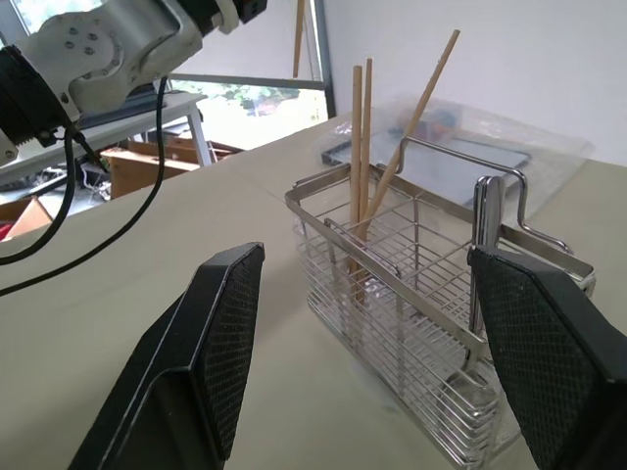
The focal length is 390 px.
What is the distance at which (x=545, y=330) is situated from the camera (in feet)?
0.224

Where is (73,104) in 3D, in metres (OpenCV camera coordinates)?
(-0.157, -0.087, 0.255)

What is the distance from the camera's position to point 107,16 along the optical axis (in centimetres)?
25.4

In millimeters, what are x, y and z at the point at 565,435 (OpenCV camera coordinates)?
(42, 33, 63)

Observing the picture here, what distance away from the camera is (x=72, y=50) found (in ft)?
0.810

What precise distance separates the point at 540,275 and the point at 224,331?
6.1 cm

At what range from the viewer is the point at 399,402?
31.4cm

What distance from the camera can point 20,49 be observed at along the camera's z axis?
0.238 metres

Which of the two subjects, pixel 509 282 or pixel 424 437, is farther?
pixel 424 437

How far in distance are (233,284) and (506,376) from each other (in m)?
0.060

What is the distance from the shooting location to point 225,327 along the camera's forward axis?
70 millimetres

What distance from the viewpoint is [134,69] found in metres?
0.268

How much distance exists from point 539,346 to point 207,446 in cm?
6.1

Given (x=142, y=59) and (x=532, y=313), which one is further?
(x=142, y=59)

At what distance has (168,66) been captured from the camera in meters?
0.280

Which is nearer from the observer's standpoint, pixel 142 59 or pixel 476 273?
pixel 476 273

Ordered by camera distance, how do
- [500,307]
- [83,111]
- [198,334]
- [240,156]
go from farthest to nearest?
[240,156] > [83,111] > [500,307] > [198,334]

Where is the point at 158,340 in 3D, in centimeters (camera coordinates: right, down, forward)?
(-2.5, 1.7, 6.3)

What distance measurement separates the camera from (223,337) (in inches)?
2.72

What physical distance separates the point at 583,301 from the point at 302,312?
1.174 feet

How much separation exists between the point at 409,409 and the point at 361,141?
218 mm

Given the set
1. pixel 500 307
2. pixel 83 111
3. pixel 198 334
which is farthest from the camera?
pixel 83 111
